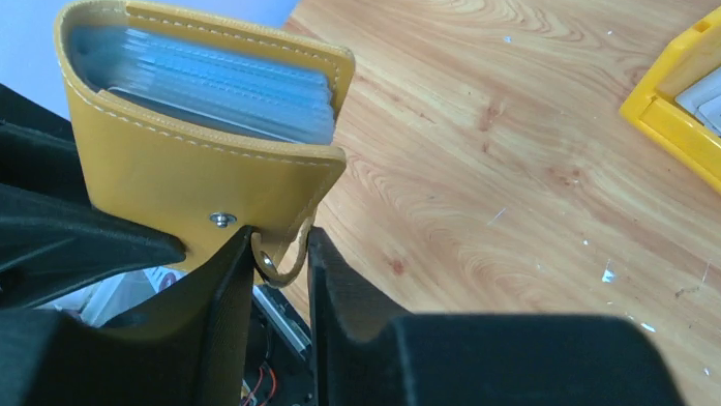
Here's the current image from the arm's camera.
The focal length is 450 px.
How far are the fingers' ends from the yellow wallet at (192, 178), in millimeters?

approx. 46 millimetres

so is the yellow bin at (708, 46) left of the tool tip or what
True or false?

false

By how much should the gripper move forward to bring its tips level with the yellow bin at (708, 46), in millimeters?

approx. 177 millimetres

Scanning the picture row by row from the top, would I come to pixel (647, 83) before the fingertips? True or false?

true

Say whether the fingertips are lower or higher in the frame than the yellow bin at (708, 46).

lower

